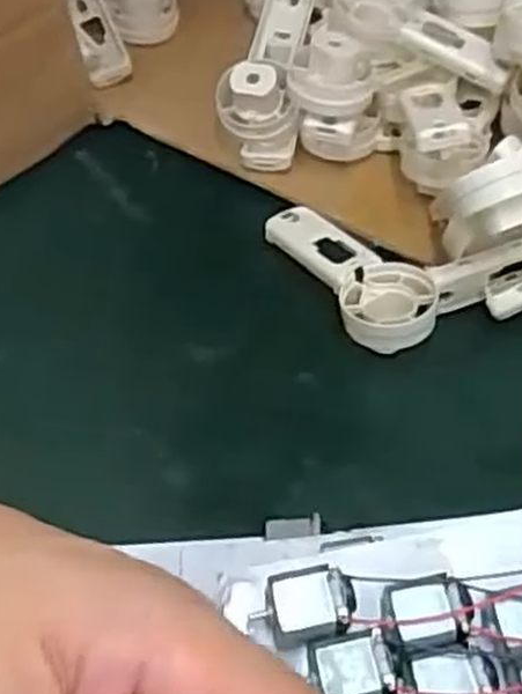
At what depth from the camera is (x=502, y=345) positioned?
0.370 metres

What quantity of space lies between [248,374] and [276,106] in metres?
0.138

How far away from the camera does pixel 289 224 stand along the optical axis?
396 millimetres

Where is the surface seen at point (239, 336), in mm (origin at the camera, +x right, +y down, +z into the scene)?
(-9, -5, 373)

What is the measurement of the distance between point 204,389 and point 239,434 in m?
0.026

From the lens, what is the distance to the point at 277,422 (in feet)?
1.149

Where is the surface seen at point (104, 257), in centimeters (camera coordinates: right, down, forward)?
(-7.2, -4.2, 41.4)

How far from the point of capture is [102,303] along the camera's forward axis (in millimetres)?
394

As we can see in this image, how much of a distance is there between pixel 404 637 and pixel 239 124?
10.36 inches

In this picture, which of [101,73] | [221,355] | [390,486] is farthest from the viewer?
[101,73]

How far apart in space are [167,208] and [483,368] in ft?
0.556

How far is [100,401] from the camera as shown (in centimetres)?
35.7

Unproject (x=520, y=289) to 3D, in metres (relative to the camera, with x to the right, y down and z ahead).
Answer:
(0.106, -0.023, 0.356)

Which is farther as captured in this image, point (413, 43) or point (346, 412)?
point (413, 43)

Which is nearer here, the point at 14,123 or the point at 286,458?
the point at 286,458

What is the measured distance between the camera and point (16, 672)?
16.5cm

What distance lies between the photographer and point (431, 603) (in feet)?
0.792

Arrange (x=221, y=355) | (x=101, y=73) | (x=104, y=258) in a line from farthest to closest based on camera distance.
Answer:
1. (x=101, y=73)
2. (x=104, y=258)
3. (x=221, y=355)

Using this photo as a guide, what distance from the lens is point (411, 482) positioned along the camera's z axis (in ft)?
1.095

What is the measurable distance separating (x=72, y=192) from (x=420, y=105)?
0.173 m

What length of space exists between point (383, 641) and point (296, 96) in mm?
251

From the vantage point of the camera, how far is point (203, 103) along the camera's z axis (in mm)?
458
